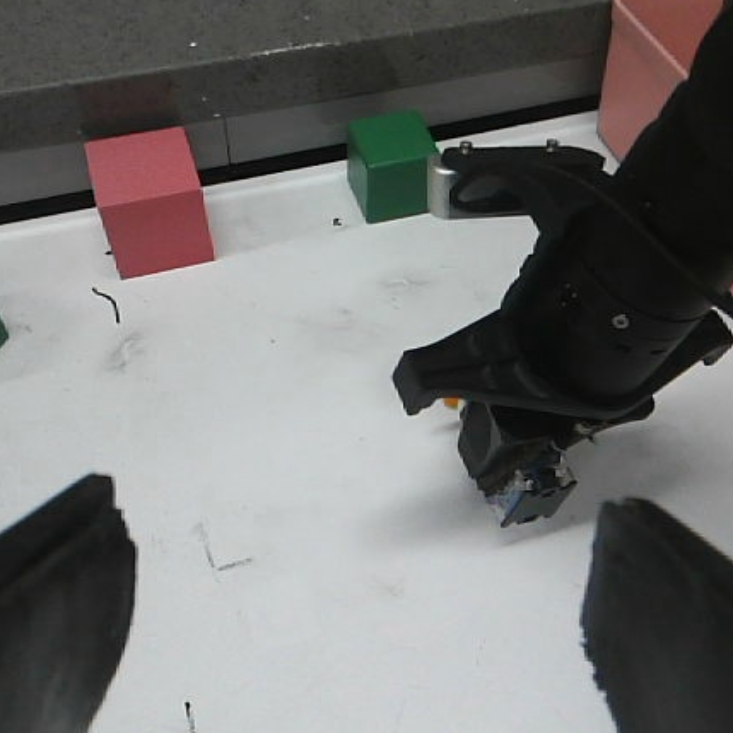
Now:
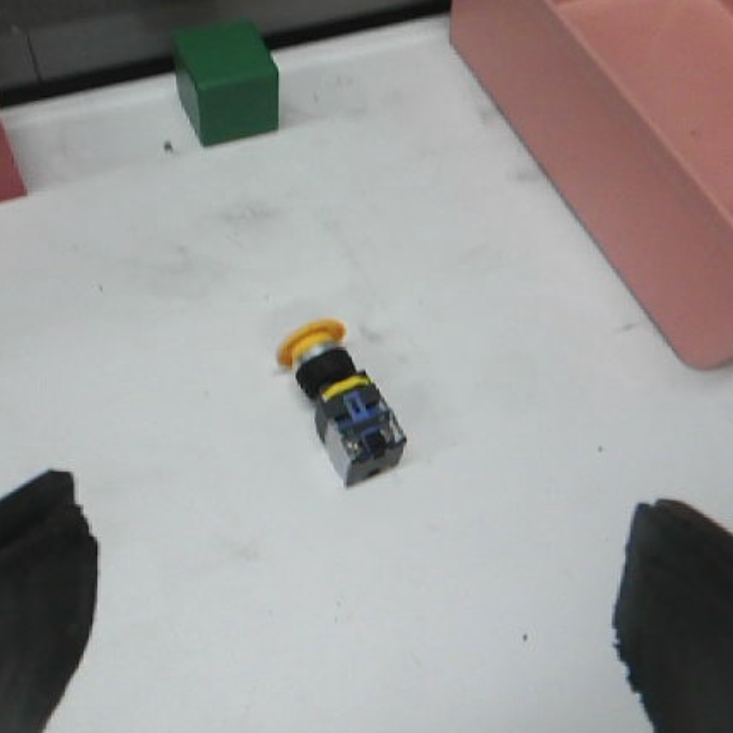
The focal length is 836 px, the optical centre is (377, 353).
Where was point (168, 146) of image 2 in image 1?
[337, 221]
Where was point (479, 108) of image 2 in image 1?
hidden
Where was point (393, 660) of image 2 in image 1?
[533, 708]
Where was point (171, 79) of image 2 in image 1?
[343, 165]
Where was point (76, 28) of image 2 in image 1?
[266, 117]
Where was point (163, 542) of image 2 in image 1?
[317, 571]
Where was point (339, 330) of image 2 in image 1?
hidden
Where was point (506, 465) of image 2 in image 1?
hidden
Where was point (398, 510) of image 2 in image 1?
[540, 563]
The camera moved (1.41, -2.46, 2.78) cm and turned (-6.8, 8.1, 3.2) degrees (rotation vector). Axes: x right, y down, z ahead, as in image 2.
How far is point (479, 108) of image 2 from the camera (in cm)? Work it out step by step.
Same point in image 1: hidden, so can't triangulate
Estimated depth ≈ 53.7 cm
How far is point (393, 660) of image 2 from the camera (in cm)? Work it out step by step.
Same point in image 1: (533, 708)
Lens distortion: small
With the camera's turn undone = (533, 708) rotated by (6.8, -8.1, -3.2) degrees = (425, 586)
Shift in y = 586 - 660 = -74 px
Pixels from centre = 586 - 353 = 233 px
Depth = (focal length × move down - pixels from centre × move ahead) / shift = (836 × (-2.46) - 233 × 2.78) / (-74) = (-2056.56 - 647.74) / (-74) = -2704.3 / (-74) = 36.5 cm
